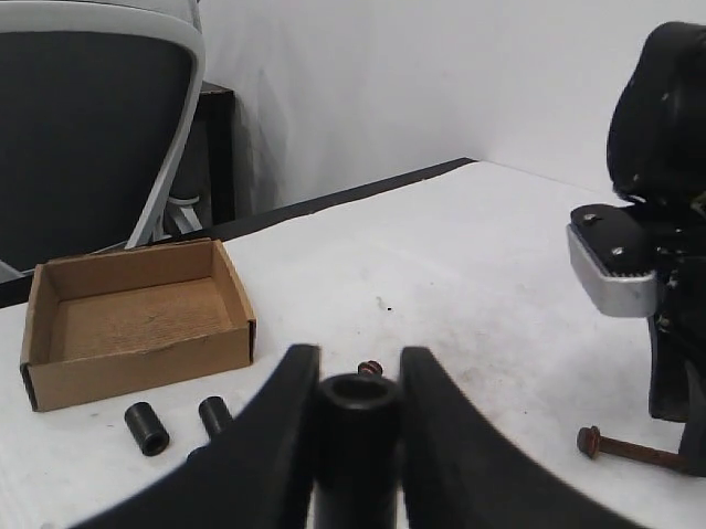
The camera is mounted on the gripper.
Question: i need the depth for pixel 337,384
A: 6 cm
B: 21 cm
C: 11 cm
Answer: C: 11 cm

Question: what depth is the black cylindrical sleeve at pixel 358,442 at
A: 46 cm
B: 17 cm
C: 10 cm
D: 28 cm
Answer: C: 10 cm

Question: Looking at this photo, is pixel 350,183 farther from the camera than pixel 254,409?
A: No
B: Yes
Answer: B: Yes

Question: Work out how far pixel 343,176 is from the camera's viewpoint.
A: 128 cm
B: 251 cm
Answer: A: 128 cm

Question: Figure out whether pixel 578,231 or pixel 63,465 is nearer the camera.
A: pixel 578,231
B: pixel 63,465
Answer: A: pixel 578,231

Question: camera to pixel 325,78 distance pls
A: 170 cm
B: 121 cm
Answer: B: 121 cm

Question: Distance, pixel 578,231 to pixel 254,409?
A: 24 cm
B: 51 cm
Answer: A: 24 cm

